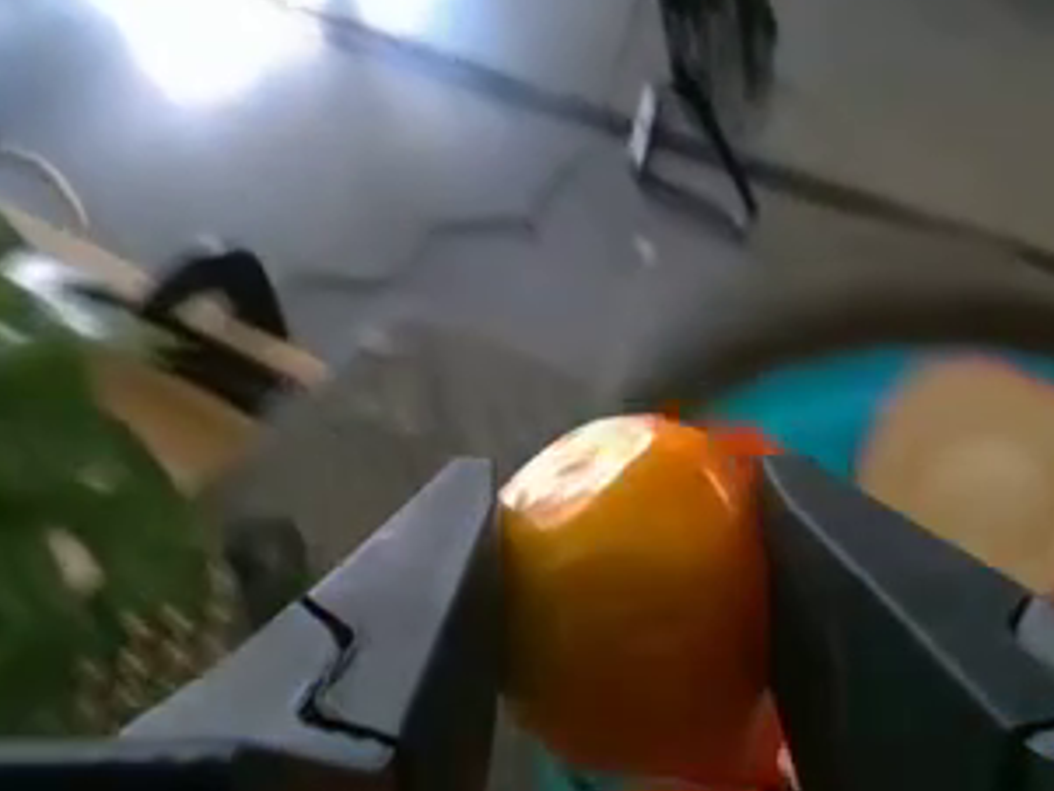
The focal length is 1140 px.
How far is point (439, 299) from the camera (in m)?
1.83
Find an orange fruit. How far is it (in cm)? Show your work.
Position in the image: (632, 512)
Endpoints: (633, 418), (633, 771)
Apparent span = 771 - 418 = 353 px
Actual span ~ 3.1 cm
Distance = focal length * actual span / apparent span = 1140 * 3.1 / 353 = 10.0 cm
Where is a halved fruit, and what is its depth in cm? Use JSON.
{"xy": [1006, 460], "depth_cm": 22.7}
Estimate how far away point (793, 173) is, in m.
1.96
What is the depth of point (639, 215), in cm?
193.0
